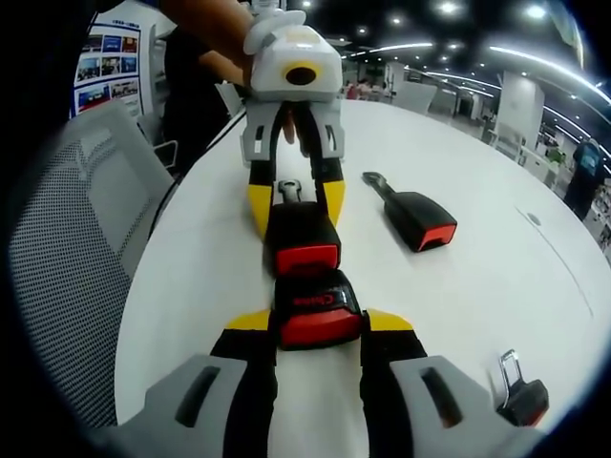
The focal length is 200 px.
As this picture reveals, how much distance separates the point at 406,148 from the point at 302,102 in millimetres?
389

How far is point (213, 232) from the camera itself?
0.678ft

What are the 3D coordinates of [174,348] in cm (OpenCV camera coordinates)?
(-10.3, 9.2, 10.3)

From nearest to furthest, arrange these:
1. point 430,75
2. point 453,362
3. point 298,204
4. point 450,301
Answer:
point 453,362 → point 450,301 → point 298,204 → point 430,75

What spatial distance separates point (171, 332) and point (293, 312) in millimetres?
106

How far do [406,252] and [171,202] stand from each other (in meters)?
0.33

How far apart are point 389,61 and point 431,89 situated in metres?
4.30

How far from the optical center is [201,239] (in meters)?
0.20

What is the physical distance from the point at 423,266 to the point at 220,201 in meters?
0.26

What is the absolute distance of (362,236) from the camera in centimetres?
20.6

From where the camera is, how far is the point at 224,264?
0.17 meters

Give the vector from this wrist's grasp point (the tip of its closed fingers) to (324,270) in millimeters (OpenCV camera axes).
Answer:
(5, -31, 12)

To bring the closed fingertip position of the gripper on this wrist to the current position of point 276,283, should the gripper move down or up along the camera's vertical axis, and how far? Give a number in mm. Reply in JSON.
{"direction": "up", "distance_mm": 23}

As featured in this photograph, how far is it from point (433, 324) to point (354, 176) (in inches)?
9.84

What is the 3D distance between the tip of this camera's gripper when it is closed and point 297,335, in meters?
0.03

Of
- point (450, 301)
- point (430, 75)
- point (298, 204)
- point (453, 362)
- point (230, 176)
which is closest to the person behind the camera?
point (453, 362)

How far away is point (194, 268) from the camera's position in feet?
0.54

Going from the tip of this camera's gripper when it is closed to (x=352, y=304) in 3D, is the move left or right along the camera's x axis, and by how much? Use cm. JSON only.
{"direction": "right", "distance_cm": 2.1}

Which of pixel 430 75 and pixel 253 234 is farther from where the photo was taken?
pixel 430 75

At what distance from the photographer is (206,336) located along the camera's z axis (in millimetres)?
117

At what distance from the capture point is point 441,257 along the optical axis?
0.18 m

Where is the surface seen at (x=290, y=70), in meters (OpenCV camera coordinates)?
(-0.015, -0.107, 0.108)

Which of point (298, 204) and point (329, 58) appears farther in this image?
point (298, 204)

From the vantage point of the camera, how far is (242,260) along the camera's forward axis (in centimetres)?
17.7

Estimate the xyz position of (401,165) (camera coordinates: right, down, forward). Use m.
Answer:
(0.180, -0.121, 0.366)

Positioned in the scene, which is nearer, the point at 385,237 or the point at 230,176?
the point at 385,237

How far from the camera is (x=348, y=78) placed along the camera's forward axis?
4104 millimetres
